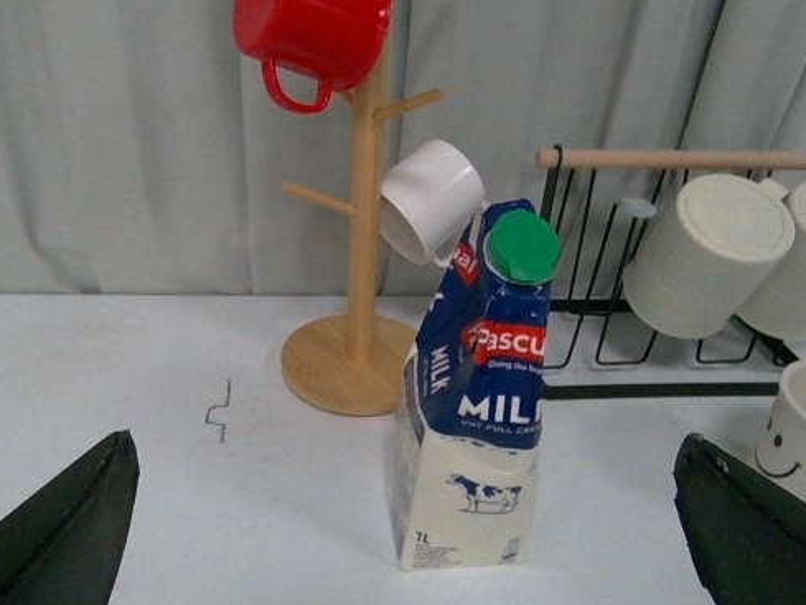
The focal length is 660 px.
How far away does the red mug located at (310, 17) sit from the point where this was shot? (in inches)
Answer: 13.8 in
After a 18 in push forward along its pointing axis, is the end effector still shy of the cup located at (714, 244)?
Answer: no
how far left-right is the cap located at (523, 241) relative to the hand
(in inches)
Answer: right by 2.9 in
Is the gripper currently to the right of the cup located at (714, 244), so that it must move left?
Answer: no
what in-plane offset gets the end effector aligned with the red mug located at (310, 17) in the wrist cam view
(in inches)
Answer: left by 0.8 in and up by 1.0 in
Would the hand remain short of the cap located at (523, 241) following a 3.1 in forward move along its axis?
Answer: yes
